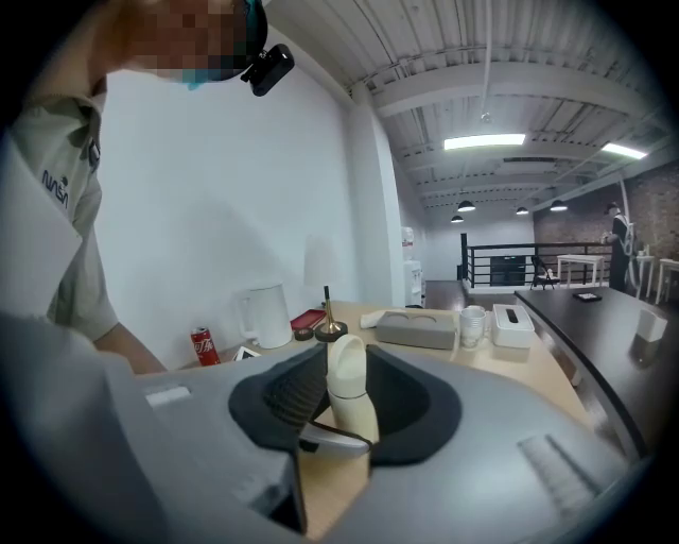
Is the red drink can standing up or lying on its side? Standing upright
The spot at pixel (327,118) and the cup at (347,388): distance? Give it in centimetres. Looks like 158 centimetres.
Estimate the distance between the camera and the spot at pixel (320,169). Give it in centimetres. Close to 95 centimetres.
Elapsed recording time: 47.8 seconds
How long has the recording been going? 47.8 seconds
From where the camera is, is the cup at (347,388) the more distant one compared to the spot at pixel (403,185)? Yes or no? no
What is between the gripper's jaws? A cream-coloured bottle with a looped top is between the jaws.
Which is nearer to the camera, would you say: the spot at pixel (456,201) or the spot at pixel (314,305)? Should be the spot at pixel (314,305).
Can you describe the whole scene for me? A gripper is working over a light wooden table that holds everyday items such as a white pitcher, a small lamp and a white tissue box. A person in a shirt with a NASA logo is at the left, beside a white wall. Behind the table is a large room with a dark table, black railings, hanging lamps and a brick wall.
